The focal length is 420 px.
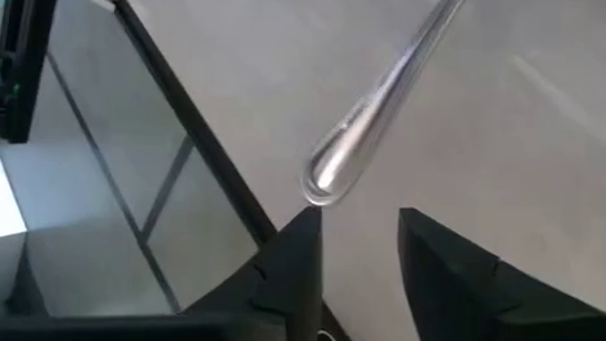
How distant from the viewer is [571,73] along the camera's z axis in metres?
0.132

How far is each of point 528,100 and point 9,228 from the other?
157.84 inches

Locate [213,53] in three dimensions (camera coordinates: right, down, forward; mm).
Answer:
(-55, -72, 261)

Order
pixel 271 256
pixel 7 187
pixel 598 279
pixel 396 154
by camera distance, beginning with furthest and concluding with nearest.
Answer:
pixel 7 187 > pixel 396 154 > pixel 598 279 > pixel 271 256

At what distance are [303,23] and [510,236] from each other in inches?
5.38

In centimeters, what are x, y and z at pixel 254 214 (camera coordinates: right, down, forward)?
(-2.7, 2.5, 24.4)

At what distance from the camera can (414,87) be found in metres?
0.170

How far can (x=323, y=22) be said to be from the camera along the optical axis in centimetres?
19.9

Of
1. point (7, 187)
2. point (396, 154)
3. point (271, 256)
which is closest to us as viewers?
point (271, 256)

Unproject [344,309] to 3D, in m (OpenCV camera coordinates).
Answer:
(0.020, 0.067, 0.206)

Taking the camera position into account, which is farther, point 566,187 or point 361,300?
point 361,300

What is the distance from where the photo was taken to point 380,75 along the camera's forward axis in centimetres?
18.0

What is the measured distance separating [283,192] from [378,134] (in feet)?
0.222

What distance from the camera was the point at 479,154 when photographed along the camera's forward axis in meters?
0.155

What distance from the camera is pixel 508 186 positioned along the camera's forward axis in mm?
150

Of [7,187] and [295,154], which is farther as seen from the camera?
[7,187]

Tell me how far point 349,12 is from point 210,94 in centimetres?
11.2

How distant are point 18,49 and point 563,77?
0.535 metres

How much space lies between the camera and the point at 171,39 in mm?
292

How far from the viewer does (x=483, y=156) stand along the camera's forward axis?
0.155 metres

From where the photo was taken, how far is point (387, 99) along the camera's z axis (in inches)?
7.05

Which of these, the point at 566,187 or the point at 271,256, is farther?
the point at 566,187

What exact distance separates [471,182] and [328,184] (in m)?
0.069
